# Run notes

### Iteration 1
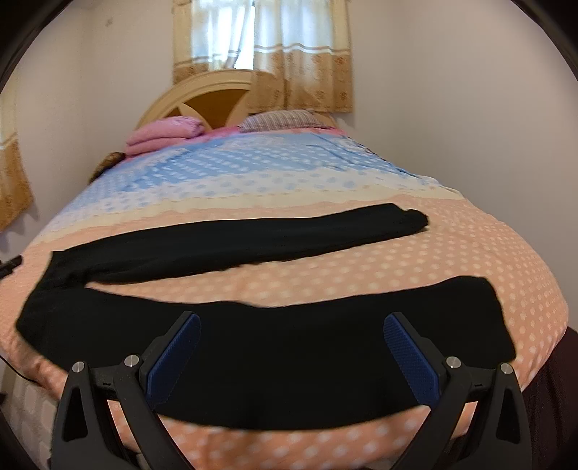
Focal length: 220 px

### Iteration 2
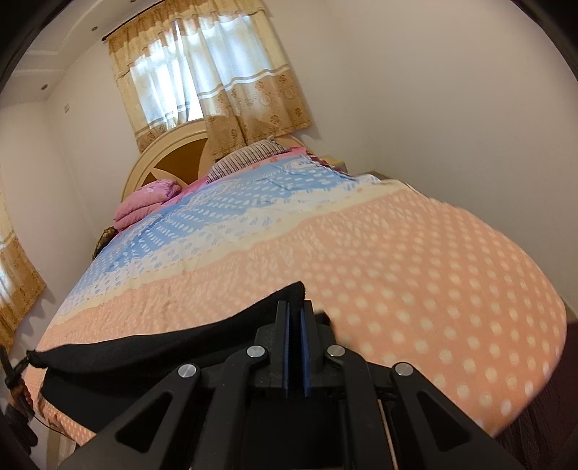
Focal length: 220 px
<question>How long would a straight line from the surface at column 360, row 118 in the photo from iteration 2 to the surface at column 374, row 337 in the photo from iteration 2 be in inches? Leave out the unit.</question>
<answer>81.7</answer>

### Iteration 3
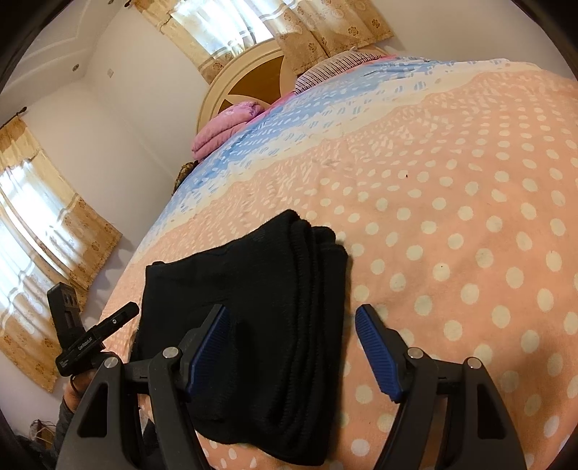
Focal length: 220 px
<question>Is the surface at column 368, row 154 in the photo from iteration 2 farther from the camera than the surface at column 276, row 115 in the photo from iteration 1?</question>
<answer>Yes</answer>
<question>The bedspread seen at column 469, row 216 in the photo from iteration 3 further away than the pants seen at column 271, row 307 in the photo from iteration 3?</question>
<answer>No</answer>

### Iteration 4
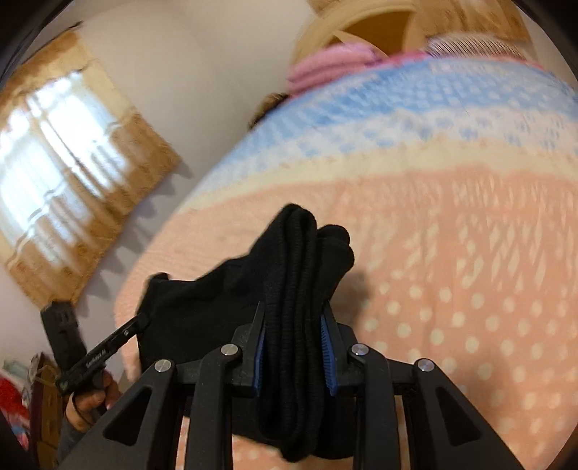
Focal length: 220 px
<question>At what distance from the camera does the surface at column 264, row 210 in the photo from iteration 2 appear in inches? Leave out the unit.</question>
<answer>23.6</answer>
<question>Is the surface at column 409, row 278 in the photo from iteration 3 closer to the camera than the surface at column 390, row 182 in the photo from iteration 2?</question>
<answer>Yes</answer>
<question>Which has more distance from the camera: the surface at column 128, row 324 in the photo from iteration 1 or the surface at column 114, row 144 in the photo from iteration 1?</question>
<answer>surface at column 114, row 144 in the photo from iteration 1</answer>
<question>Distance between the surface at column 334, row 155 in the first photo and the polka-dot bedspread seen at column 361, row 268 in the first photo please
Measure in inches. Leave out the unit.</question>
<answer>25.0</answer>
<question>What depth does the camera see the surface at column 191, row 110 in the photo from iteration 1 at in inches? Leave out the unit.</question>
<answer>59.2</answer>
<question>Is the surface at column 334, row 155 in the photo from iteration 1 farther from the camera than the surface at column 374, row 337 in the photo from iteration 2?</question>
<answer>Yes</answer>
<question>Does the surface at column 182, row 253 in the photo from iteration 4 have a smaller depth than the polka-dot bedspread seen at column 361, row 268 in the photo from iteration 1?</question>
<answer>No</answer>
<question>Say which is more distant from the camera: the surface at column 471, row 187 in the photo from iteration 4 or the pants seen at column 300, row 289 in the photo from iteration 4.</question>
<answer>surface at column 471, row 187 in the photo from iteration 4</answer>
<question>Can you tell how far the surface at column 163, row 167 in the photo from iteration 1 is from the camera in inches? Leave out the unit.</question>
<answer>32.9</answer>
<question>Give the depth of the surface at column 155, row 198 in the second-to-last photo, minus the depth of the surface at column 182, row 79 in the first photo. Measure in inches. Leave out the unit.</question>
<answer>27.2</answer>
